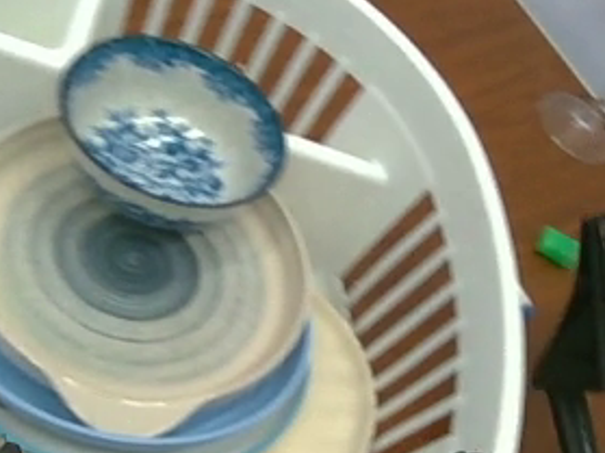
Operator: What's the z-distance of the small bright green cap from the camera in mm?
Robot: roughly 675 mm
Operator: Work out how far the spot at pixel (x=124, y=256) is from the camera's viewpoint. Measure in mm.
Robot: roughly 440 mm
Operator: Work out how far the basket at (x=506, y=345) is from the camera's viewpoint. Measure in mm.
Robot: roughly 386 mm
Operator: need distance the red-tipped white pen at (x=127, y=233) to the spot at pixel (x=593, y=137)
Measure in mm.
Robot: I don't see a red-tipped white pen.
